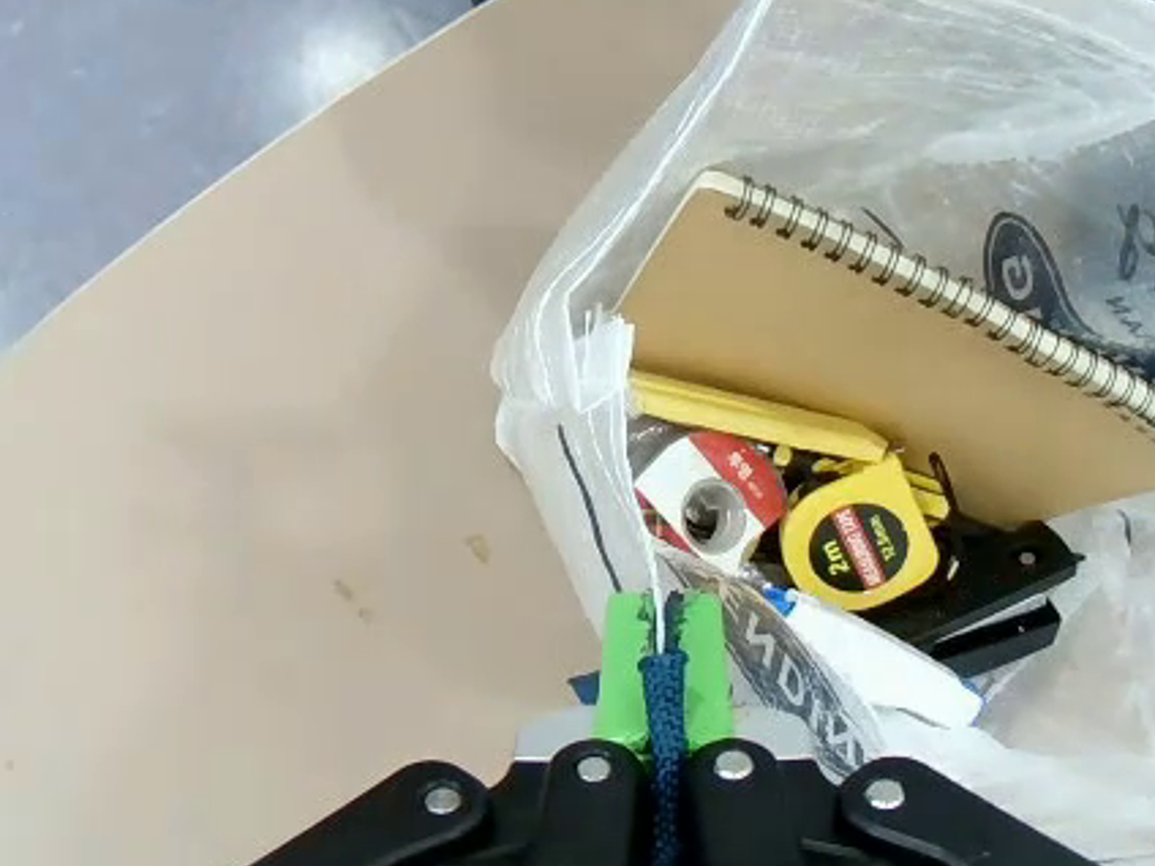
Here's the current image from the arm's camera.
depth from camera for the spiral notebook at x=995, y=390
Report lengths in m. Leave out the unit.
0.275
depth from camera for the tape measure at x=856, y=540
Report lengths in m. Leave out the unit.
0.335
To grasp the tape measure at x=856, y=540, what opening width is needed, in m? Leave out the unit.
0.051
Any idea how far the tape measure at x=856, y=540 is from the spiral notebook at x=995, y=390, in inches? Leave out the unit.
3.4
